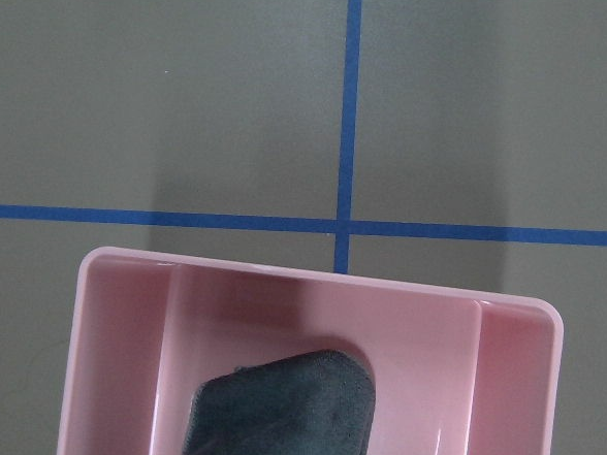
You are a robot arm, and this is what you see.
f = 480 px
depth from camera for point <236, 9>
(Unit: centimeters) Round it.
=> About 36 centimeters from the camera.
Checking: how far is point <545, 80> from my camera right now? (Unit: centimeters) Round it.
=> Looks like 33 centimeters.
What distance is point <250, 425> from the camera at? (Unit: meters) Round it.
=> I'd say 0.30 meters.
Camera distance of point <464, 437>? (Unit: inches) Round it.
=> Depth: 13 inches.
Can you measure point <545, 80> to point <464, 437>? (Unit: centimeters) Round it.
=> Looks like 26 centimeters.
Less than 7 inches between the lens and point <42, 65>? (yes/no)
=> no
